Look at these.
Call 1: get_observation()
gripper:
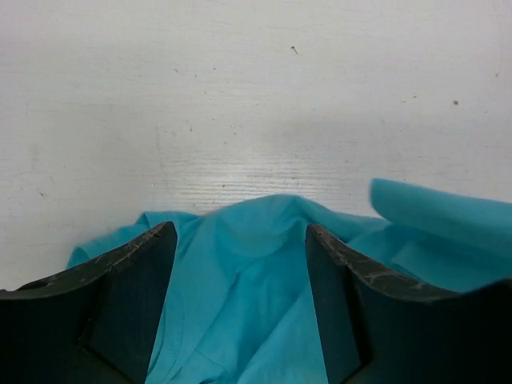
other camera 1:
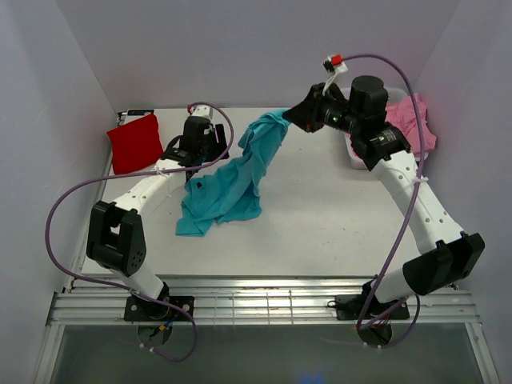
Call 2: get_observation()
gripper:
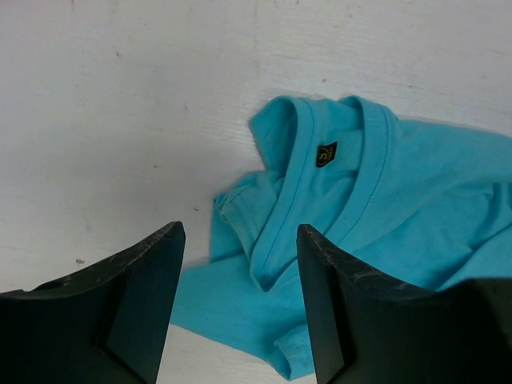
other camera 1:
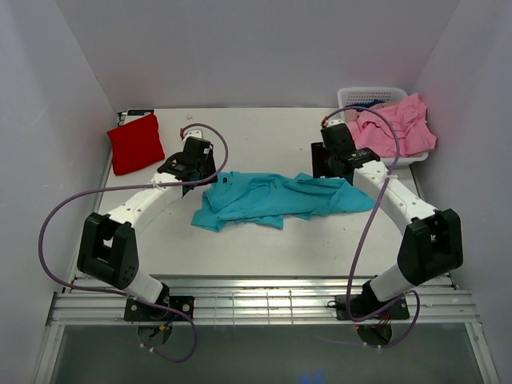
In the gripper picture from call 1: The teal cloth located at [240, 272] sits 16.5 cm from the gripper's fingertips.
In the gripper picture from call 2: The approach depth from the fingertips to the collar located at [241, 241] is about 4.0 cm.
